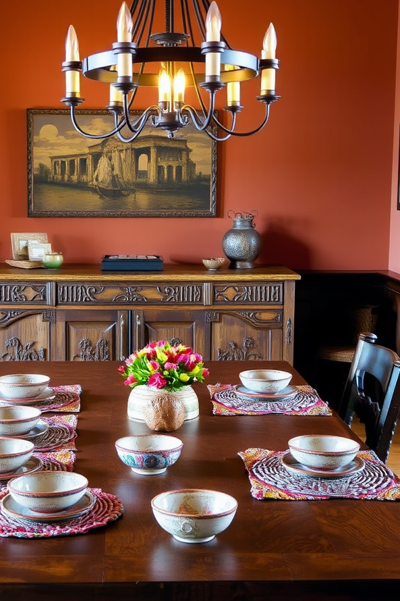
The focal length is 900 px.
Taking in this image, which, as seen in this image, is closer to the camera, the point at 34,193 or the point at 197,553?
the point at 197,553

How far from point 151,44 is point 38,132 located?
971 mm

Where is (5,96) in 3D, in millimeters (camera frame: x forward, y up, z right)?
(5767, 1325, -1269)

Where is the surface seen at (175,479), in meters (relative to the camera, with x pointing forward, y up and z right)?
(2.21, -0.44, -0.06)

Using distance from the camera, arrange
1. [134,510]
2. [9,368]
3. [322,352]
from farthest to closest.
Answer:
1. [322,352]
2. [9,368]
3. [134,510]

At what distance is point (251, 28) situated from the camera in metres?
5.81

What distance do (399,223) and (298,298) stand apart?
2.66 ft

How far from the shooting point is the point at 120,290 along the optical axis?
5349 mm

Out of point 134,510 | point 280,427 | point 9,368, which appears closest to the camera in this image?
point 134,510

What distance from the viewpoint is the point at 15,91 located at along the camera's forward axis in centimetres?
576

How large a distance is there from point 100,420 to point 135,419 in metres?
0.11

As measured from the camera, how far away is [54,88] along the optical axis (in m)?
5.78

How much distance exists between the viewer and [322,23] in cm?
585

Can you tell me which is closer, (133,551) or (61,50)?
(133,551)

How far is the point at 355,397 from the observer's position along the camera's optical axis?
3146 mm

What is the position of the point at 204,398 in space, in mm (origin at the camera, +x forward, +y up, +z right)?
(3069, -334, 15)

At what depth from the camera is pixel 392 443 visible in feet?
17.8

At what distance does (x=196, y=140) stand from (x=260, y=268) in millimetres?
945

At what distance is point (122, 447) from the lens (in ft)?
7.42

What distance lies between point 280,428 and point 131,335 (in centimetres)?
278

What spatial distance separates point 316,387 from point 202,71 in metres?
2.72

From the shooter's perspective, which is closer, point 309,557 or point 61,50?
point 309,557

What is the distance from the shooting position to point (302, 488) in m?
2.17
